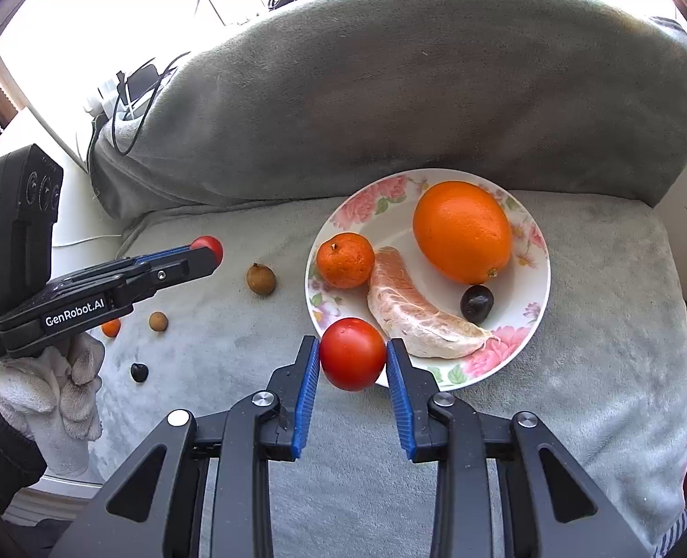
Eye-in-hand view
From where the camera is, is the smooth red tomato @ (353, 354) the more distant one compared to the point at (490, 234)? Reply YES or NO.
NO
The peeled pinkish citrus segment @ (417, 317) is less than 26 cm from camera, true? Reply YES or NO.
YES
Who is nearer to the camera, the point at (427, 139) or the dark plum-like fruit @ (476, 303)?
dark plum-like fruit @ (476, 303)
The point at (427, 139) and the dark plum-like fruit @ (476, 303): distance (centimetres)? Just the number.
13.7
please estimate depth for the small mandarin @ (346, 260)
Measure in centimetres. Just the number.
18.5
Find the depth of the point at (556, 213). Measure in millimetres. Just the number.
194
